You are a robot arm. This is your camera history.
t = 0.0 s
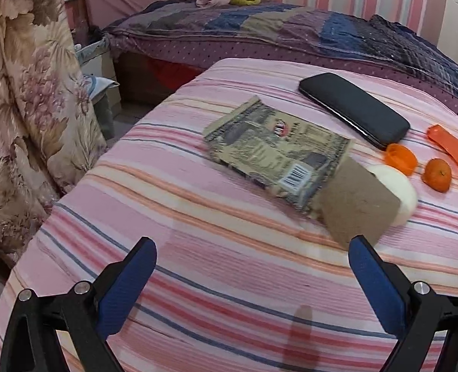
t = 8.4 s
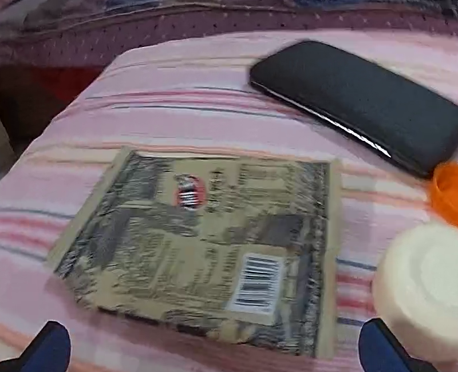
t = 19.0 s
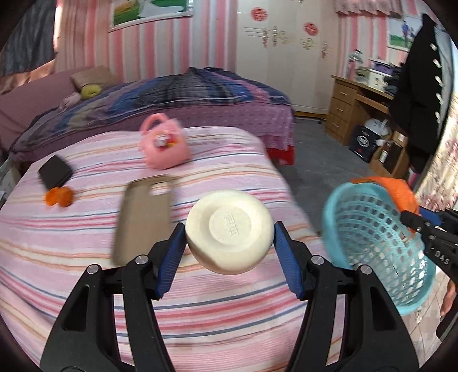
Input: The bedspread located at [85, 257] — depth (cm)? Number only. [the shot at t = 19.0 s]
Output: 14.6
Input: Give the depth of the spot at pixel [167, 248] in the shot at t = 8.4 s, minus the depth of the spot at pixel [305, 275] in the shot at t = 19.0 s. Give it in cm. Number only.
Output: 8.6
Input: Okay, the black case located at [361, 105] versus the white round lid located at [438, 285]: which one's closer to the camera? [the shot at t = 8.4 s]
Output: white round lid
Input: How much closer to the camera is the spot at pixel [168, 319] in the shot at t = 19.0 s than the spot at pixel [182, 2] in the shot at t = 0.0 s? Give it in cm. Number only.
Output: 109.9
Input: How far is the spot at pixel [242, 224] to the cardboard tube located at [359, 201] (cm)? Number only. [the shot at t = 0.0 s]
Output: 8.2
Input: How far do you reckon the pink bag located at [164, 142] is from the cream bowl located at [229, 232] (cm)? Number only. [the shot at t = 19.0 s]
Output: 20.0
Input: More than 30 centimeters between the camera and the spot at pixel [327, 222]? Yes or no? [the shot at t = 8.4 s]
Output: no
